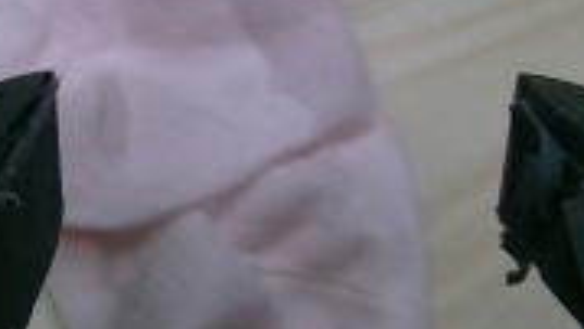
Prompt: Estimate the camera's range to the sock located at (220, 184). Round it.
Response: 6 in

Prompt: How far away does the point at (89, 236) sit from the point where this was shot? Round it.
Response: 5 in

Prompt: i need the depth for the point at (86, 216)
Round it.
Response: 5 in

